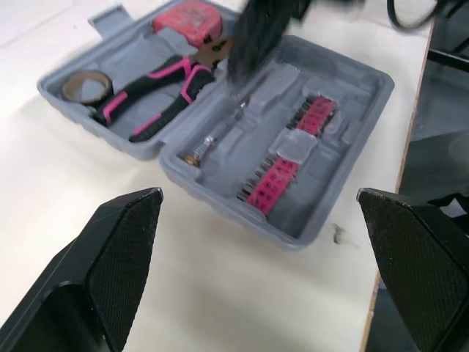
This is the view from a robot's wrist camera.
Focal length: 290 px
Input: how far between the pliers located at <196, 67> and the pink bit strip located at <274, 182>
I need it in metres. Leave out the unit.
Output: 0.132
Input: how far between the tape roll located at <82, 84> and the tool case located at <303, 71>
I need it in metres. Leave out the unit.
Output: 0.200
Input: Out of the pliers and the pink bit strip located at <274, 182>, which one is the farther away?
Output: pliers
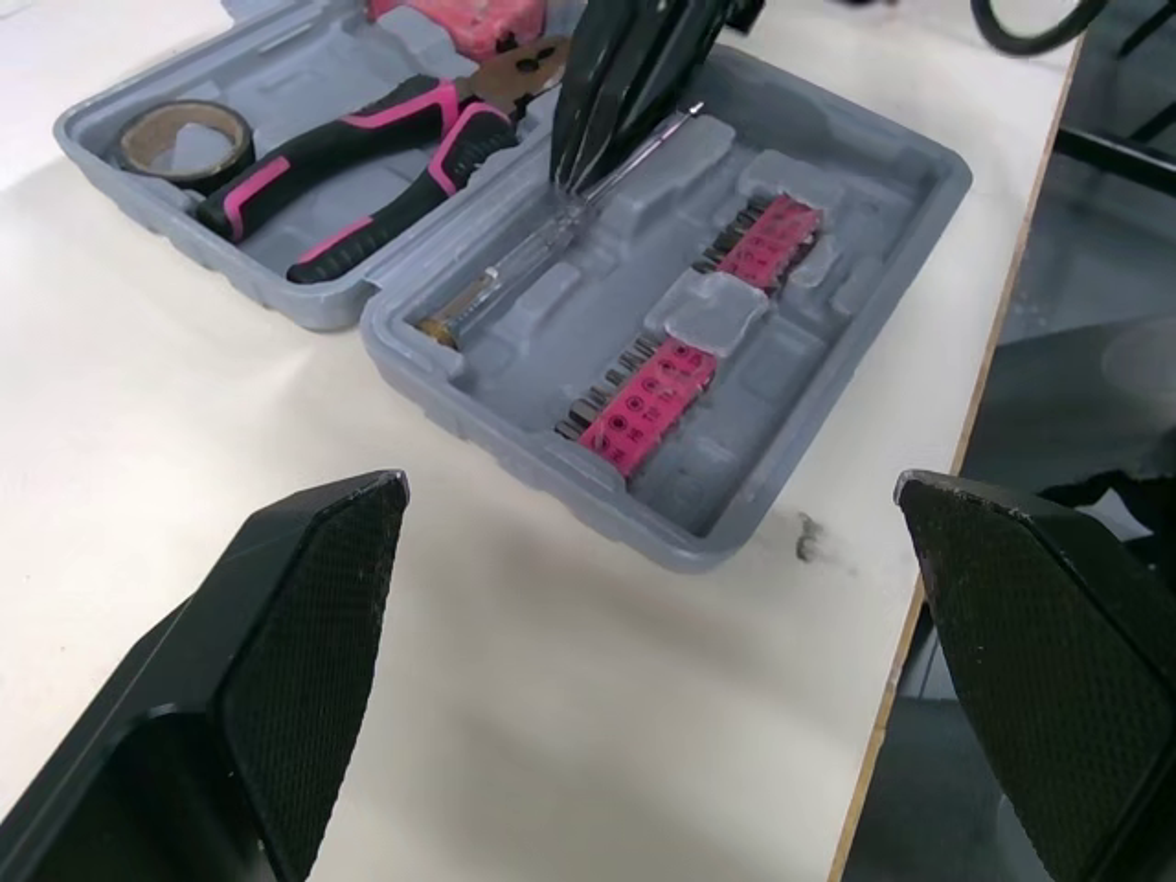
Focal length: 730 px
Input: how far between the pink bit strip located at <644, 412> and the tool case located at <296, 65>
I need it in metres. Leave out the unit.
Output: 0.195
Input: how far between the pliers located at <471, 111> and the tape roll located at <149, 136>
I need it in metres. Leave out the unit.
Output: 0.106
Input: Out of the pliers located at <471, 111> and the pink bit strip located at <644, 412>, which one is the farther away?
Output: pliers
